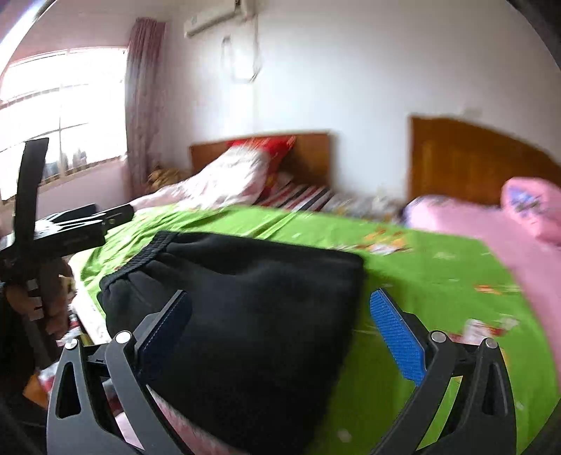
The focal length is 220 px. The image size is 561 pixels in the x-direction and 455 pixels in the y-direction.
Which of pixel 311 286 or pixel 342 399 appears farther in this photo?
pixel 311 286

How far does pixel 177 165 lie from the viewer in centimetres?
230.6

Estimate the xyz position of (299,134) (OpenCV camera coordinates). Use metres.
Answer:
(0.133, -0.772, 1.592)

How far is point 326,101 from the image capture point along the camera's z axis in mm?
1429

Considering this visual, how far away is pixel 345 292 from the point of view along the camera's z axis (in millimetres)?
238

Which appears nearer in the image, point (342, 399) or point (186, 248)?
point (342, 399)

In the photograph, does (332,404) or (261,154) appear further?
(261,154)

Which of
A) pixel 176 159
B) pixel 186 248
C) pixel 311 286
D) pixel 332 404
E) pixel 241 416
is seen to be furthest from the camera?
pixel 176 159

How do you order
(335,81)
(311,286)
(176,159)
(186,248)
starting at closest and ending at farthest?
(311,286) < (186,248) < (335,81) < (176,159)

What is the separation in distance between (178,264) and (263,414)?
0.714 ft

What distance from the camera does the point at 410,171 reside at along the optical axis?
1.285 meters

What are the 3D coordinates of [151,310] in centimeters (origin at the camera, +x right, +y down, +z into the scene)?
(-12.6, 7.5, 17.0)

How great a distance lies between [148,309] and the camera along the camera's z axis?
17.0 centimetres

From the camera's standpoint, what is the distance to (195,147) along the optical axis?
6.799 feet

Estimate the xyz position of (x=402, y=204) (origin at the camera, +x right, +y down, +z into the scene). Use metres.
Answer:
(0.908, -0.212, 1.459)

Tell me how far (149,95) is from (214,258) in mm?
2616

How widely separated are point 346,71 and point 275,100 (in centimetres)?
65.0

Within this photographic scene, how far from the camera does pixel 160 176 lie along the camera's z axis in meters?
1.924

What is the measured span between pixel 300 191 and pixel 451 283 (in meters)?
1.379

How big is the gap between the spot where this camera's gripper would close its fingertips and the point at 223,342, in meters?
0.069

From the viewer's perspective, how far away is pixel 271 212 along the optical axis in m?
0.653

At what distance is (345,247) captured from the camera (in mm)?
432

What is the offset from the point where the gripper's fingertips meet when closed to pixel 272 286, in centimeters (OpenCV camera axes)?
(-1.2, 2.3, 10.6)

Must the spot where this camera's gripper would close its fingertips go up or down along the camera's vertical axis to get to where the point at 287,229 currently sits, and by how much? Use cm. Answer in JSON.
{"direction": "up", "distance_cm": 4.3}

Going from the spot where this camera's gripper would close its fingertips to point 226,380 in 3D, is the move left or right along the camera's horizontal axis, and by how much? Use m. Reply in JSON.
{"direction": "left", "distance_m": 0.040}

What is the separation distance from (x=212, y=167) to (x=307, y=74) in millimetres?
1083
